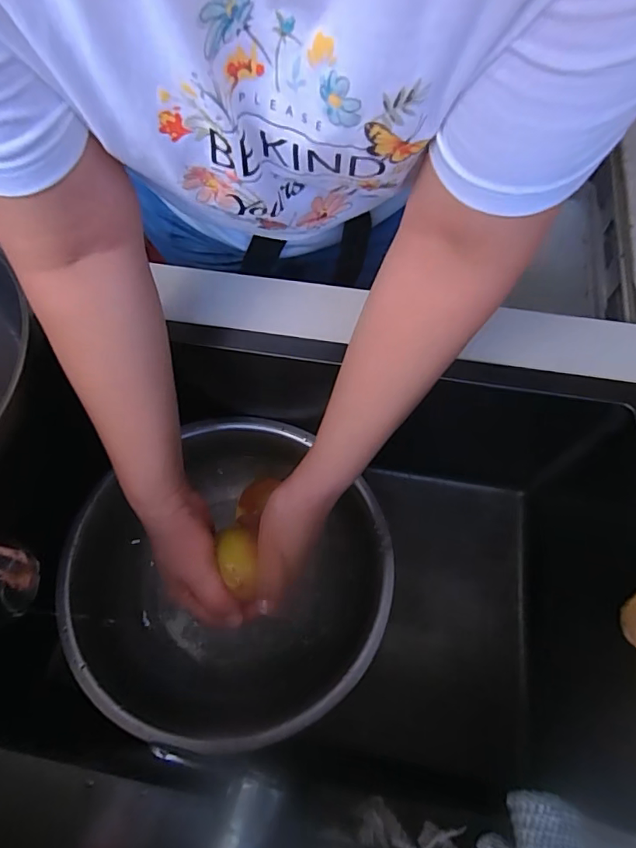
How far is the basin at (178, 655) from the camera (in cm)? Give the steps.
Edge pixels: (55, 585), (394, 585)
Physical size ~ 36.0 cm
Size in pixels = 394 - 55 = 339 px
Focal length ~ 490 px
Distance from the camera = focal length * physical size / size in pixels = 490 * 36.0 / 339 = 52.0 cm
